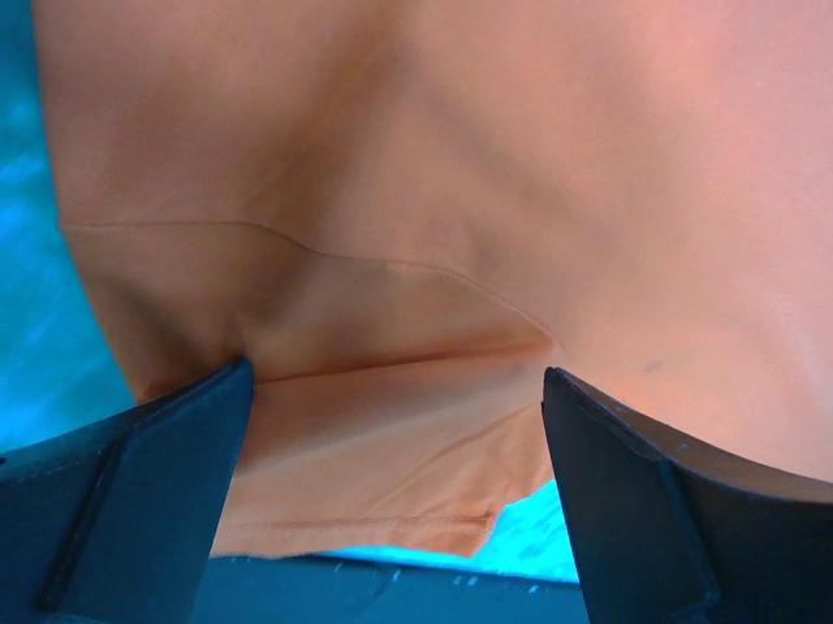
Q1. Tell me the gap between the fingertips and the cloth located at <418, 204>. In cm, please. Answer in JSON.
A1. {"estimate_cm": 4.9}

